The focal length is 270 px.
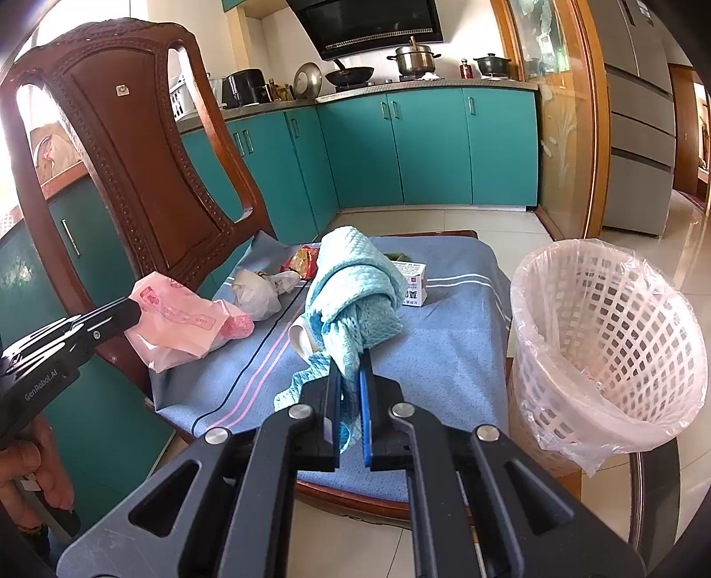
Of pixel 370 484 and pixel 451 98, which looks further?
pixel 451 98

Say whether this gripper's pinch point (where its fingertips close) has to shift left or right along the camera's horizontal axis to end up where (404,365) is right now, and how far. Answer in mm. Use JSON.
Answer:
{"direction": "right", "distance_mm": 49}

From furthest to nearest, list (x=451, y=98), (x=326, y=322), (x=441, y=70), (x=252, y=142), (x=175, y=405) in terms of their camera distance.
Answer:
(x=441, y=70)
(x=451, y=98)
(x=252, y=142)
(x=175, y=405)
(x=326, y=322)

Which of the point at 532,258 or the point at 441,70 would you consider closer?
the point at 532,258

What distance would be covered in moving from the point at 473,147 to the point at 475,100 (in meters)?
0.274

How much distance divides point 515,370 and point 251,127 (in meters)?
1.123

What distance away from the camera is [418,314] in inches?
12.01

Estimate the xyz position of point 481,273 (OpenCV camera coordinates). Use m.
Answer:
(0.170, -0.020, 0.331)

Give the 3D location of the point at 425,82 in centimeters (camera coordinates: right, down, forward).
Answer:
(38.2, -107.8, 109.3)

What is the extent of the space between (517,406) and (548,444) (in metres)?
0.058

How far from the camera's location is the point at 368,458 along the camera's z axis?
64 millimetres

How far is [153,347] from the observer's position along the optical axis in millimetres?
135

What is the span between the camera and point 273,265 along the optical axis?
0.489 meters

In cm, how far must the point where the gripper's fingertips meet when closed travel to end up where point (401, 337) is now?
16.4

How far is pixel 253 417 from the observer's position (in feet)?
0.779

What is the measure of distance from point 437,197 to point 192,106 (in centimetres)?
135.5

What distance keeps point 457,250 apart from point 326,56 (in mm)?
1947

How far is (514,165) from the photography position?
1.227 meters

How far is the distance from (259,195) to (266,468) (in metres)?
0.534

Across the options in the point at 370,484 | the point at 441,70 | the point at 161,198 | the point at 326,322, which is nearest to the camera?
the point at 326,322

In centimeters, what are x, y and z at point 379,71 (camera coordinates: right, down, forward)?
(18.8, -146.5, 141.3)

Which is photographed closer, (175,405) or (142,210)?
(175,405)

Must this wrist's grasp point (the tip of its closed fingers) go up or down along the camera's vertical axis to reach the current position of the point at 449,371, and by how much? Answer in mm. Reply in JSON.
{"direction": "down", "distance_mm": 40}

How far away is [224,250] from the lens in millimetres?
419

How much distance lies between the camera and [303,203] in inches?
51.88

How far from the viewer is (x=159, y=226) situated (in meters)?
0.309

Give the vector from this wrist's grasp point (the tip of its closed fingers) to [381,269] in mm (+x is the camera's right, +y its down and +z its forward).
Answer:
(12, -45, -6)
